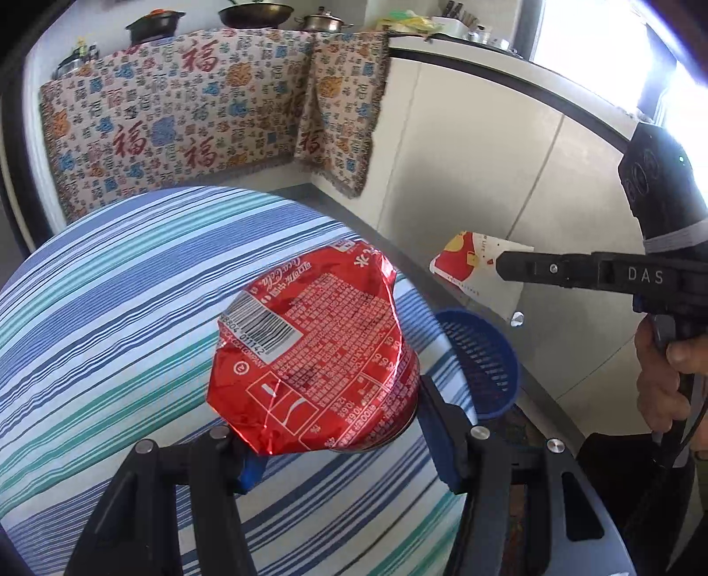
- How far does the spot at (x=376, y=536) lie from the point of view of this shot?
Options: 63 mm | 236 mm | 122 mm
- 122 mm
- Give me the depth of the spot at (x=381, y=361).
Options: 93 mm | 138 mm | 204 mm
- 93 mm
- Is it the case that the spot at (x=298, y=116) lies farther from the camera than the spot at (x=390, y=139)?
Options: No | Yes
- Yes
- Camera-to-spot at (x=191, y=397) range?
Options: 74 mm | 764 mm | 161 mm | 350 mm
- 161 mm
- Determine whether the spot at (x=507, y=143) or the spot at (x=562, y=383) is closer to the camera.
Options: the spot at (x=507, y=143) | the spot at (x=562, y=383)
- the spot at (x=507, y=143)
- Give the 3D distance separating the spot at (x=191, y=397) and the spot at (x=562, y=383).
Options: 854 mm | 1774 mm
- 854 mm
